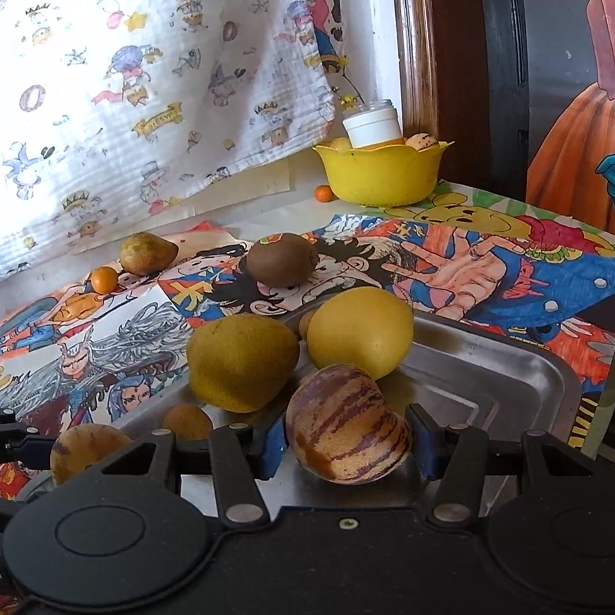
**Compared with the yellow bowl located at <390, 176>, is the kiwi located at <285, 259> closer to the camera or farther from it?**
closer

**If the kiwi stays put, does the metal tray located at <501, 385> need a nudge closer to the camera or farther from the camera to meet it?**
farther

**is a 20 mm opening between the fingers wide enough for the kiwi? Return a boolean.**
false

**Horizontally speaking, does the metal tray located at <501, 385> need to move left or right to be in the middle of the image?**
left

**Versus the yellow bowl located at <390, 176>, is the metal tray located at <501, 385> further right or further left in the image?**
right

